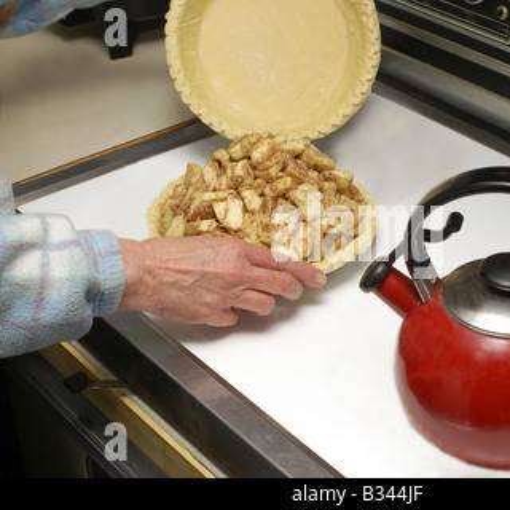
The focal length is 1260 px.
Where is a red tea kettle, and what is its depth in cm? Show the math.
Pixel: (498, 333)
Edge pixels: (491, 168), (507, 467)
Size in pixels = sqrt((507 - 491)^2 + (467 - 168)^2) = 299 px
Physical size ≈ 25.2 cm
Distance from the camera = focal length * physical size / size in pixels = 1260 * 25.2 / 299 = 106.2 cm
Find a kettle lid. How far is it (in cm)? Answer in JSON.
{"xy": [509, 297], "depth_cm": 105.3}
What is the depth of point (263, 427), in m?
1.10
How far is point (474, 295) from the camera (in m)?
1.07
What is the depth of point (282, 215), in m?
1.26
